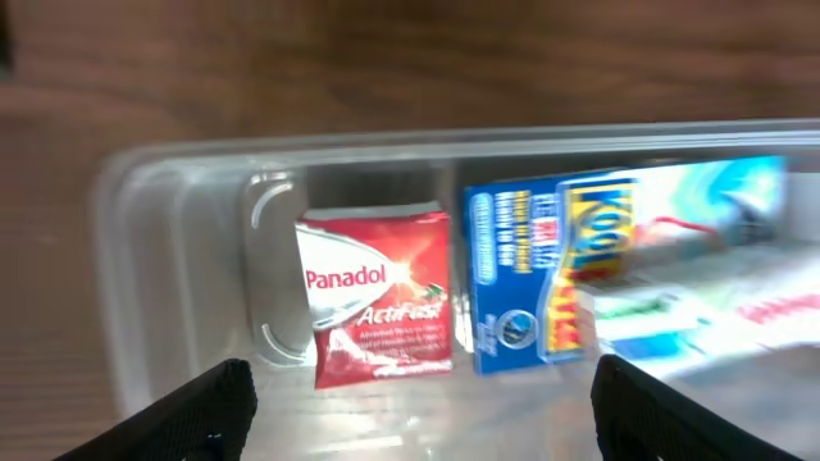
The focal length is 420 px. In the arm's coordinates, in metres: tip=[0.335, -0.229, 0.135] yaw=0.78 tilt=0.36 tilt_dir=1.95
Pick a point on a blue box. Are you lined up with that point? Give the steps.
Blue box: pixel (525, 277)
Spot straight below the gripper: (379, 276)
Offset right in the picture ≈ 0.074 m
Offset up in the picture ≈ -0.005 m
Picture right, in the arm's axes = (cos(yaw), sin(yaw)) = (cos(0.78), sin(0.78)) = (0.711, 0.703)
Picture up, in the arm's axes = (-sin(yaw), cos(yaw)) = (-0.703, 0.711)
Move = offset right × picture right + offset up × picture up = 0.074 × (0.711, 0.703) + (-0.005) × (-0.703, 0.711) = (0.056, 0.048) m
Target = tip + move = (0.335, -0.229) + (0.056, 0.048) = (0.391, -0.181) m
Length of the move = √(0.056² + 0.048²) = 0.074 m
Lined up (within 0.02 m)? 0.074 ≥ 0.02, so no
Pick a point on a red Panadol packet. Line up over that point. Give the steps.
Red Panadol packet: pixel (378, 295)
Spot straight below the gripper: (379, 276)
Offset right in the picture ≈ -0.001 m
Offset up in the picture ≈ -0.009 m
Picture right, in the arm's axes = (cos(yaw), sin(yaw)) = (cos(0.78), sin(0.78)) = (0.711, 0.703)
Picture up, in the arm's axes = (-sin(yaw), cos(yaw)) = (-0.703, 0.711)
Move = offset right × picture right + offset up × picture up = -0.001 × (0.711, 0.703) + (-0.009) × (-0.703, 0.711) = (0.006, -0.007) m
Target = tip + move = (0.335, -0.229) + (0.006, -0.007) = (0.341, -0.236) m
Length of the move = √(0.006² + (-0.007)²) = 0.009 m
Already lined up (within 0.02 m)? 0.009 < 0.02, so yes
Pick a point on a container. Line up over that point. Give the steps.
Container: pixel (128, 192)
Spot straight below the gripper: (379, 276)
Offset right in the picture ≈ -0.127 m
Offset up in the picture ≈ 0.037 m
Picture right, in the arm's axes = (cos(yaw), sin(yaw)) = (cos(0.78), sin(0.78)) = (0.711, 0.703)
Picture up, in the arm's axes = (-sin(yaw), cos(yaw)) = (-0.703, 0.711)
Move = offset right × picture right + offset up × picture up = -0.127 × (0.711, 0.703) + 0.037 × (-0.703, 0.711) = (-0.116, -0.063) m
Target = tip + move = (0.335, -0.229) + (-0.116, -0.063) = (0.219, -0.292) m
Length of the move = √((-0.116)² + (-0.063)²) = 0.132 m
Already lined up (within 0.02 m)? 0.132 ≥ 0.02, so no
